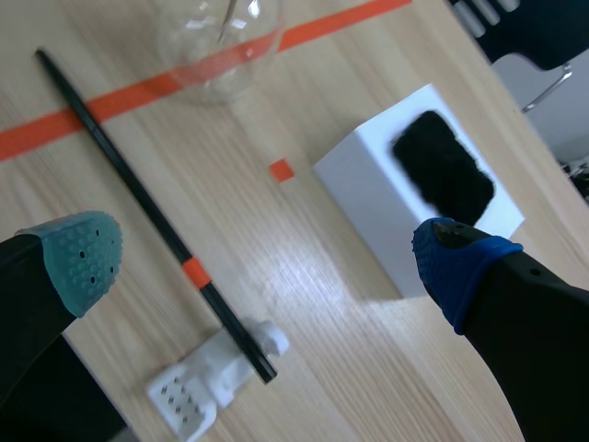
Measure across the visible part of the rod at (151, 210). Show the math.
Actual span ≈ 29.7 cm
Edge pixels: (36, 50), (272, 379)
Span in the image = √((272 - 36)² + (379 - 50)²) = 405 px
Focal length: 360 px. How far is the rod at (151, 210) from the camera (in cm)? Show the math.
Depth = focal length · actual span / span in the image = 360 · 29.7 / 405 = 26.4 cm
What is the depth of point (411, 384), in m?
0.331
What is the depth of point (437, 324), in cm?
36.0
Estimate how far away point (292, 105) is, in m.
0.356
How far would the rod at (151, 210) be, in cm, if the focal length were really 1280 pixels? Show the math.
Depth = focal length · actual span / span in the image = 1280 · 29.7 / 405 = 93.9 cm
